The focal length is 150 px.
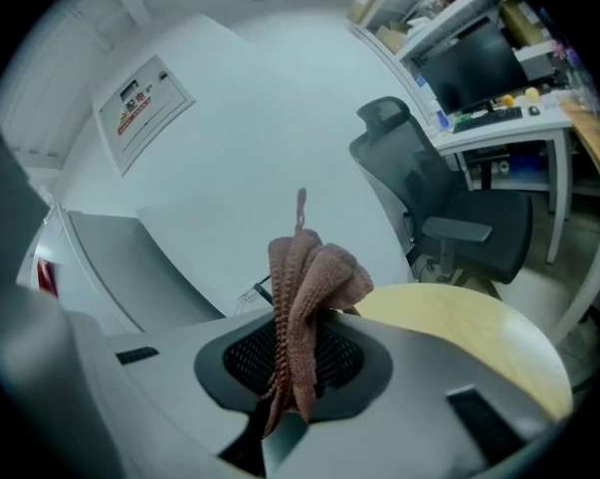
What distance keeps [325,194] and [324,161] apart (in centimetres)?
13.6

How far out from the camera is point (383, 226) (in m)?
0.672

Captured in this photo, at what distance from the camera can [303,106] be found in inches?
19.48

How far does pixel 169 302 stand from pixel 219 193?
0.526 meters

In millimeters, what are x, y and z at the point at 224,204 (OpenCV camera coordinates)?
(-286, -132, 519)

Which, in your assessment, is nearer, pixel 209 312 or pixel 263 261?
pixel 263 261

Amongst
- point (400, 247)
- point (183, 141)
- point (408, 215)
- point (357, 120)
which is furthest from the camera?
point (408, 215)

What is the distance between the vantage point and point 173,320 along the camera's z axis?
453mm

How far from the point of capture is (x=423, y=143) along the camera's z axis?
590 mm

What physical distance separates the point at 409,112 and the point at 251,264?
1084 millimetres

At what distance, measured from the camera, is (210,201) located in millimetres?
506

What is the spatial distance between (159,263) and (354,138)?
44.65 inches

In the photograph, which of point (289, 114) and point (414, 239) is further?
point (414, 239)

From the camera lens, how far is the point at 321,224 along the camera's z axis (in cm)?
61.0

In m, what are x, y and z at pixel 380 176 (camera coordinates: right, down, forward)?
(0.354, -0.273, 0.580)

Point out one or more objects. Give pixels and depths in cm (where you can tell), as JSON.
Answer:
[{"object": "table", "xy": [464, 325]}, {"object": "cloth", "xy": [305, 289], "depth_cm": 8.7}]

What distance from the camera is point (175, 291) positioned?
1.941 feet

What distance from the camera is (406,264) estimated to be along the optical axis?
2.483 ft
